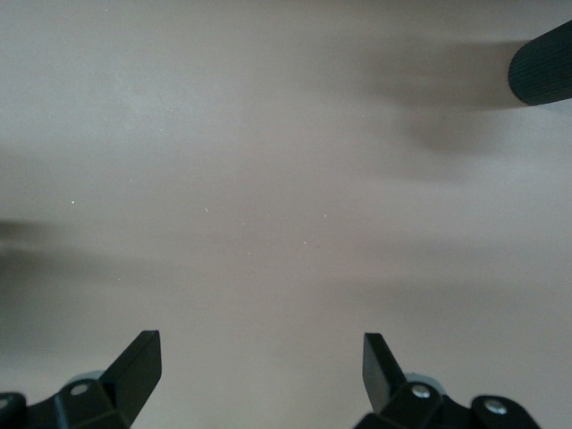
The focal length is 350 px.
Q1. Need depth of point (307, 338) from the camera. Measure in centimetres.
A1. 59.8

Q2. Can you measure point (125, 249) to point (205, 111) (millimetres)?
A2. 265

